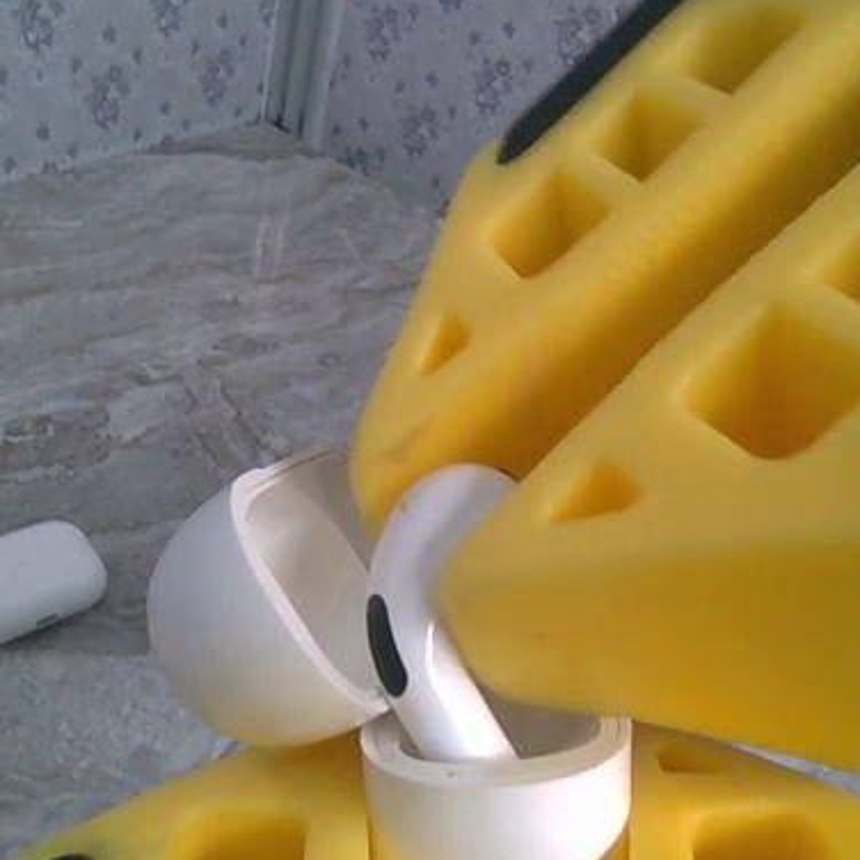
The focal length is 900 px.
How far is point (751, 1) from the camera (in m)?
0.081
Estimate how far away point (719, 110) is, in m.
0.075
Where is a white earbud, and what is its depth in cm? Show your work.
Pixel: (438, 703)
Opposite edges: (440, 470), (443, 760)
Apparent size = √((443 - 440)² + (760 - 470)²) = 290 px
Actual size ≈ 2.2 cm
Distance = focal length × actual size / apparent size = 900 × 2.2 / 290 = 6.8 cm
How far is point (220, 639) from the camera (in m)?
0.070
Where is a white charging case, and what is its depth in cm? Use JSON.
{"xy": [259, 584], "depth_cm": 6.9}
